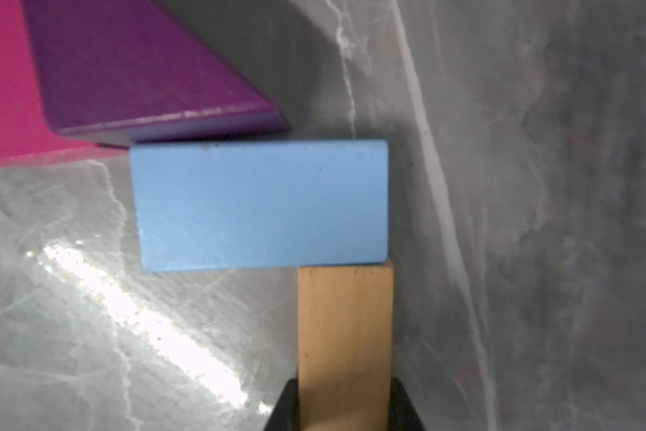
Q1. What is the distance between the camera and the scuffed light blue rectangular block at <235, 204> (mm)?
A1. 73

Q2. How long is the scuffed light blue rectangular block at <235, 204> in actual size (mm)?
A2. 60

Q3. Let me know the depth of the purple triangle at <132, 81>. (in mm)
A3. 57

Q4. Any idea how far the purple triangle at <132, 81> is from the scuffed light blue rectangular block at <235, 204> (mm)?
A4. 30

